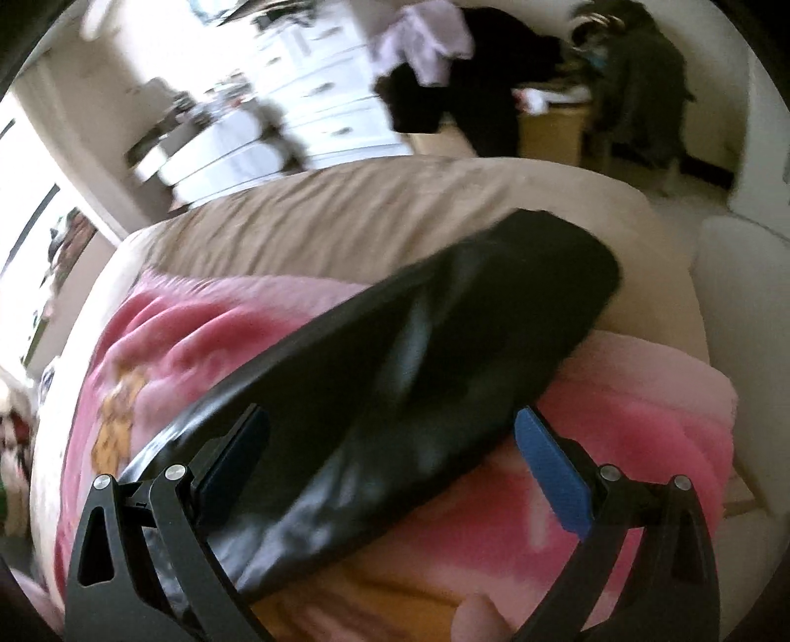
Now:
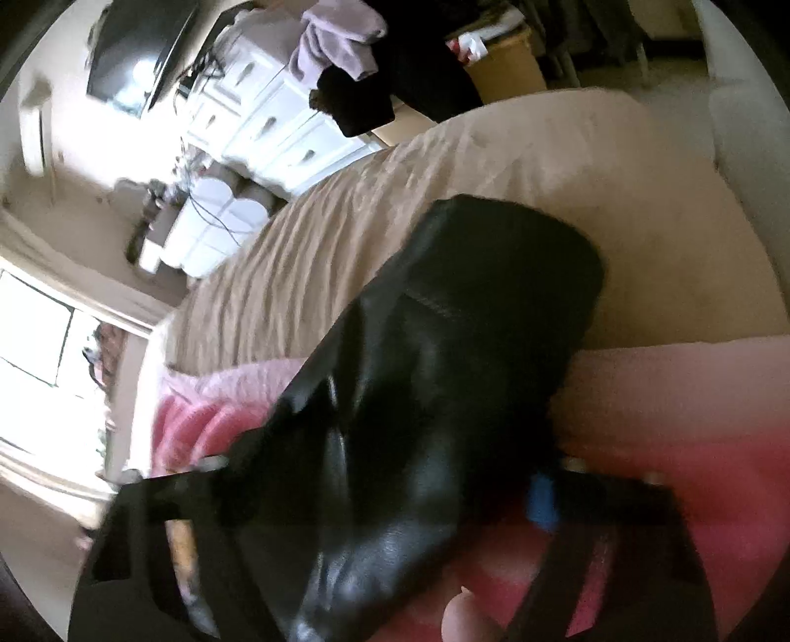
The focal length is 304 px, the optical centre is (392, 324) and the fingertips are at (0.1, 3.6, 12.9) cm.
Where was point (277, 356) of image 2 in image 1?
[313, 276]
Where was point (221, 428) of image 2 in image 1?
[224, 326]
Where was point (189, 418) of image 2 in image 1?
[176, 312]
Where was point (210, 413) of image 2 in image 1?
[212, 310]
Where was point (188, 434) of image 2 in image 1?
[173, 326]
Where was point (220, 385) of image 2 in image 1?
[232, 287]
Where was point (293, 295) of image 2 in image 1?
[343, 234]
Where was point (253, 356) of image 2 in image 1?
[277, 271]
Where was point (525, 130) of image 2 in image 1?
[567, 189]
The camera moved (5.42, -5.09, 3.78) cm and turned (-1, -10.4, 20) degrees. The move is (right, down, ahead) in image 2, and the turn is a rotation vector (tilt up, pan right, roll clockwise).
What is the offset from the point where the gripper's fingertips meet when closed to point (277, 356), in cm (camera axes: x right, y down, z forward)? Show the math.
Same point in image 1: (313, 276)
Lens distortion: small
Corrected for the turn = (313, 276) rotated by (1, 10.4, -20) degrees = (357, 292)
Shift in x = 357 - 277 = 80 px
Pixels from centre = 357 - 392 = -35 px
Depth = (focal length * move right - pixels from centre * move ahead) / shift = (304 * 5.42 - (-35) * 3.78) / 80 = (1647.68 - (-132.3)) / 80 = 1779.98 / 80 = 22.2 cm
Right of the camera ~ -8.9 cm
Down from the camera ~ 2.5 cm
From the fingertips = (right, down, depth) - fingertips = (-8.9, 2.5, 22.2) - (0.1, 3.6, 12.9) = (-9.0, -1.1, 9.3) cm
Between the fingers? no
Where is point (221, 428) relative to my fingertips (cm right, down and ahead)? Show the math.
Same point in image 1: (224, 326)
Lens distortion: too large to triangulate
Estimated depth ~ 21.4 cm
Right of the camera ~ -14.4 cm
Down from the camera ~ 8.8 cm
From the fingertips = (right, down, depth) - fingertips = (-14.4, 8.8, 21.4) - (0.1, 3.6, 12.9) = (-14.5, 5.2, 8.5) cm
Between the fingers? no
